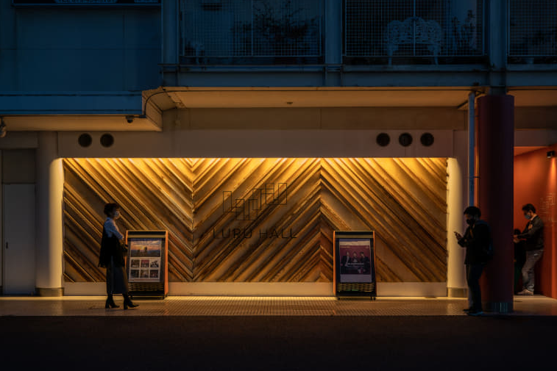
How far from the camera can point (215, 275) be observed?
39.1ft

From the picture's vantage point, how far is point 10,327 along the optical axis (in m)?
8.86

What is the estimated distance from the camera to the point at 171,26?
10.4 meters

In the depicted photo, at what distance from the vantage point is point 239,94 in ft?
35.2

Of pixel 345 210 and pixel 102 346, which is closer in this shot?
pixel 102 346

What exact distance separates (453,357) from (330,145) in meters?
5.72

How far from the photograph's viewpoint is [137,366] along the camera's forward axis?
665 centimetres

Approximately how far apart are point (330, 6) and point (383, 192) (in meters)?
4.09

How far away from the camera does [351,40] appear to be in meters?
10.5

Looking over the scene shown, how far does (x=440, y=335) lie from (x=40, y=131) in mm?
9027

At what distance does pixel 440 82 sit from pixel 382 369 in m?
5.84

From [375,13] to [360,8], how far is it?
0.30 metres

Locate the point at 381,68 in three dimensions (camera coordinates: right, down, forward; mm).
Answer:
(1930, -2192, 10238)

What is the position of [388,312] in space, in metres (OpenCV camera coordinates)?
(2.02, 2.33, 10.00)

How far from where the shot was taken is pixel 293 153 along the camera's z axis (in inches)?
462

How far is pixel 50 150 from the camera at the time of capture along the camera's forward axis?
11746 mm

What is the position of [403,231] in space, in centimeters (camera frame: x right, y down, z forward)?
(273, 99, 1190)

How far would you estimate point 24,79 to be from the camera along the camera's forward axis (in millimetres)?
11350

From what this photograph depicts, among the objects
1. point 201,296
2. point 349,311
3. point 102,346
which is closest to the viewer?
point 102,346

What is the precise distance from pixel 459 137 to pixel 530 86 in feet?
6.52

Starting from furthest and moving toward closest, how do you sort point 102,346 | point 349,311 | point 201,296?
point 201,296 → point 349,311 → point 102,346

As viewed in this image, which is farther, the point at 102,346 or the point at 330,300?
the point at 330,300

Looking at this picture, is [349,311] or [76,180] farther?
[76,180]
